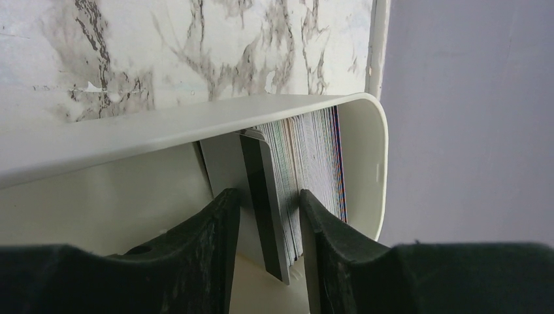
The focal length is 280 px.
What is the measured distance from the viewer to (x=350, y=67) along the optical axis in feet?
0.864

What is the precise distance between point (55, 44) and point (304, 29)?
6.18 inches

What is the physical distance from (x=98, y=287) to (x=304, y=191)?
0.342 ft

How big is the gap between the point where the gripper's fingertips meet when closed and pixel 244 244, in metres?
0.039

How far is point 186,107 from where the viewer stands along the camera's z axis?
0.149 m

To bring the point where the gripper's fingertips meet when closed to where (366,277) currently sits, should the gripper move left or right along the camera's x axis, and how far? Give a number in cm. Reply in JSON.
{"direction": "right", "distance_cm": 1.9}

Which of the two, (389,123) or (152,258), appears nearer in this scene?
(152,258)

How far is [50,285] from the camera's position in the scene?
31 millimetres

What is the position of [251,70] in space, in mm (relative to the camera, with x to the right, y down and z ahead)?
(-18, -58, 186)

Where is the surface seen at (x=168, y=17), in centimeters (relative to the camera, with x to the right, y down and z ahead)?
(-5.7, -7.2, 14.4)

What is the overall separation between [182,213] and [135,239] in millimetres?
28

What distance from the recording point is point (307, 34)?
216 millimetres

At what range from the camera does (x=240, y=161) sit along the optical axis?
143mm

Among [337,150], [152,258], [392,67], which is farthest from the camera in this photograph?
[392,67]

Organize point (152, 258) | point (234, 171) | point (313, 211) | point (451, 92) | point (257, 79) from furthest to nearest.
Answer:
point (451, 92) → point (257, 79) → point (234, 171) → point (313, 211) → point (152, 258)

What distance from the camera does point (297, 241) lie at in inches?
6.11

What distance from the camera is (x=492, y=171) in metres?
0.247

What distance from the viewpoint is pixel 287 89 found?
0.211 metres

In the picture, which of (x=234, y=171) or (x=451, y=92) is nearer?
(x=234, y=171)

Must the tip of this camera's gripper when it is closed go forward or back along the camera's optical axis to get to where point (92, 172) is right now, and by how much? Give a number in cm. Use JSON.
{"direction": "back", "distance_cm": 1.9}

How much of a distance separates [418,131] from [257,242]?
0.220 m

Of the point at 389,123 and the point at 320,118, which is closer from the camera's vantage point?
the point at 320,118

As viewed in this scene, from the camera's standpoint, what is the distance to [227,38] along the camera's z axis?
0.555ft

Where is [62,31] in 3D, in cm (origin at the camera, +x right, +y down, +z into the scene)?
(-9.0, -5.3, 11.6)

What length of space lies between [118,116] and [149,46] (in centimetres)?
3.8

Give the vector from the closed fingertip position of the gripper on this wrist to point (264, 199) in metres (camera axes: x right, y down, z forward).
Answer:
(-0.002, 0.001, -0.008)
